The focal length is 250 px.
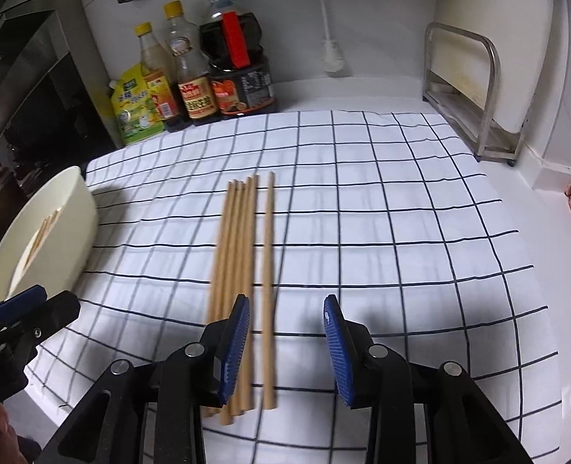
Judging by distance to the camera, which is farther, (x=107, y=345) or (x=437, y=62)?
(x=437, y=62)

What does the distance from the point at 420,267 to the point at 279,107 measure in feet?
1.23

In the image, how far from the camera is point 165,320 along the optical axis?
186 millimetres

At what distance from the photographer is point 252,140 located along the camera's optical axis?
1.113ft

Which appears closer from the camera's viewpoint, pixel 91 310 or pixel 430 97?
pixel 91 310

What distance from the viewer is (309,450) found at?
108mm

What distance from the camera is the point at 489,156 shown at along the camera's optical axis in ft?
0.80

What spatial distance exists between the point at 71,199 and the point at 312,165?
0.29 meters

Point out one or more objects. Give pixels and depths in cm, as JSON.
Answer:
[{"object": "checked cloth", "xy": [387, 220], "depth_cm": 21.5}]

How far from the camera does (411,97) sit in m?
0.40

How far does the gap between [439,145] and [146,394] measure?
35.2 centimetres

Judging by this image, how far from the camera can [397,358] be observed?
2.71 inches

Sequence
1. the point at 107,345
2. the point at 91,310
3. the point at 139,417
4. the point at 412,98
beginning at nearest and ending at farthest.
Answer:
1. the point at 139,417
2. the point at 107,345
3. the point at 91,310
4. the point at 412,98

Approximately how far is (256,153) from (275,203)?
0.350ft

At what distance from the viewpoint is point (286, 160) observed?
301 millimetres

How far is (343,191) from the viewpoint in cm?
24.9

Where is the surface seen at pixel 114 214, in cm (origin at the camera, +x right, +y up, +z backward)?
(-24.8, 2.9, -30.5)

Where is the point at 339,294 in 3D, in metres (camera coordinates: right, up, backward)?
(0.040, -0.046, -0.179)
